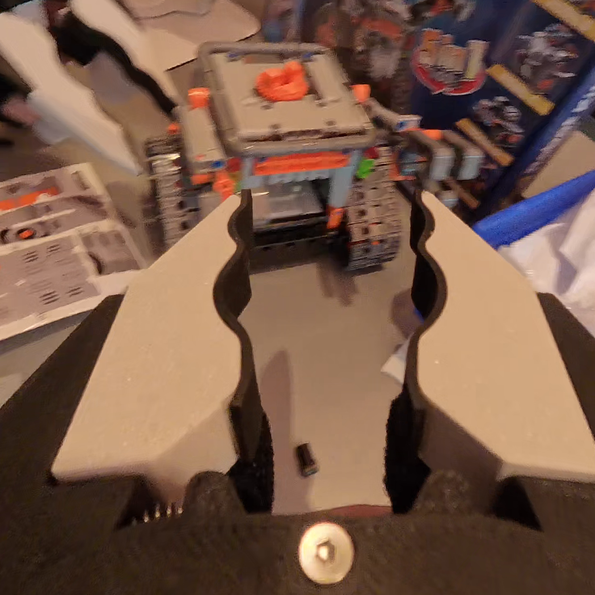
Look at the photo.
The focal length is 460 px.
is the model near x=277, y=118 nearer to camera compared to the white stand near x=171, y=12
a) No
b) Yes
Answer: b
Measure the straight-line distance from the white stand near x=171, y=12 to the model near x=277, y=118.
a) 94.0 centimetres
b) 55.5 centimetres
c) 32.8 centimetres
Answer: c
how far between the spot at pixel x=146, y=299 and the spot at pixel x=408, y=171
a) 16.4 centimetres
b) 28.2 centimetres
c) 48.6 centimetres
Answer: a
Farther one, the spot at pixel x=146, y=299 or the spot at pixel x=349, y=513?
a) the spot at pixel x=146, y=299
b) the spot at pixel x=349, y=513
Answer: b
